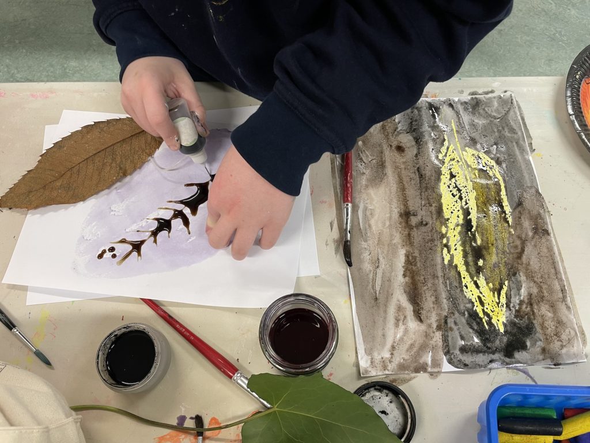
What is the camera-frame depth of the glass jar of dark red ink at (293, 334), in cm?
47.5
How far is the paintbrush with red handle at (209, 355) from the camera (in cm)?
48.7
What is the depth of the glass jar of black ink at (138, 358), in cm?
46.8
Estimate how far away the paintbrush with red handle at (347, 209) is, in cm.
55.7
